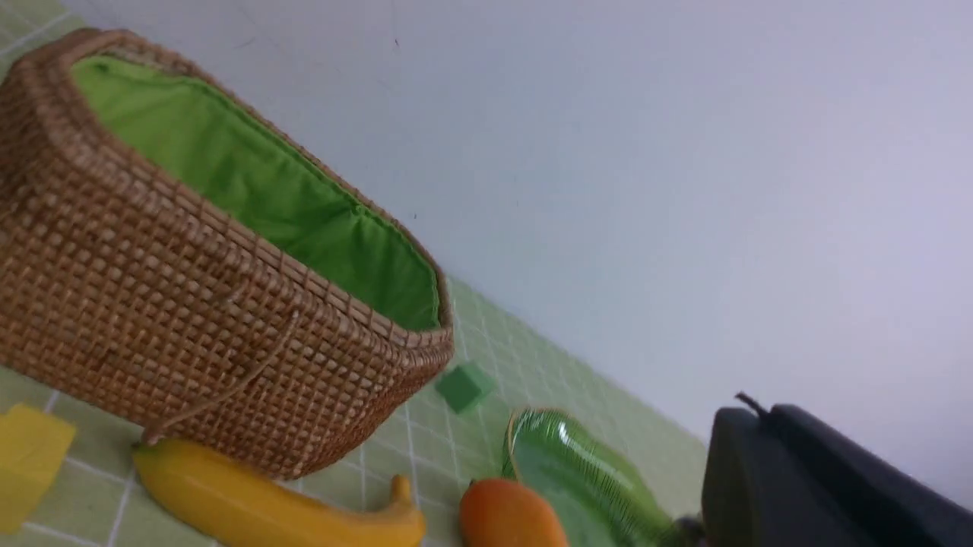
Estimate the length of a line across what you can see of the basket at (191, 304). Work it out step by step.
Actual size ≈ 19.9 cm
Edge pixels: (86, 402), (288, 138)
Size in pixels = √((288 - 86)² + (402 - 138)²) = 332 px
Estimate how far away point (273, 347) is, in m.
0.346
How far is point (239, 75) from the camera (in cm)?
71.6
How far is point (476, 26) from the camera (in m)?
0.722
